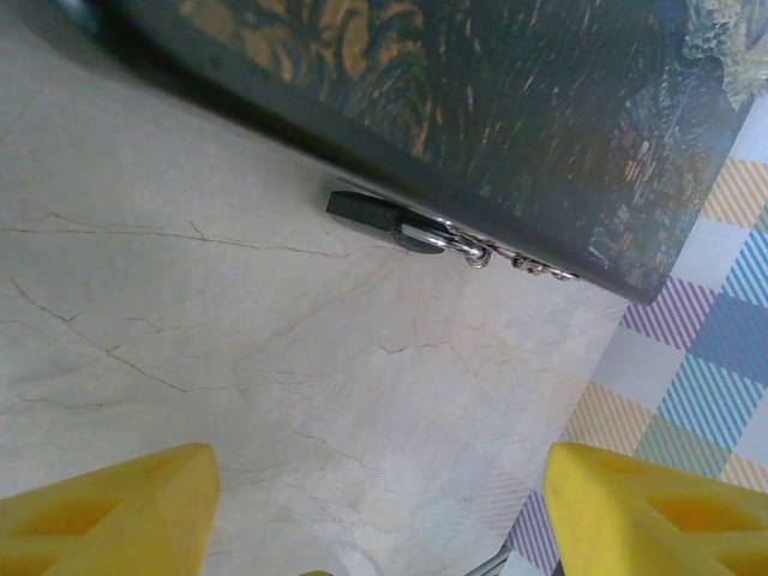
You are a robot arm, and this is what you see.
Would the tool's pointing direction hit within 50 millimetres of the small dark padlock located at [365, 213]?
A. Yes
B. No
A
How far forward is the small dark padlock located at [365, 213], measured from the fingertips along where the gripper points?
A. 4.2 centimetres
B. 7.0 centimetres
B
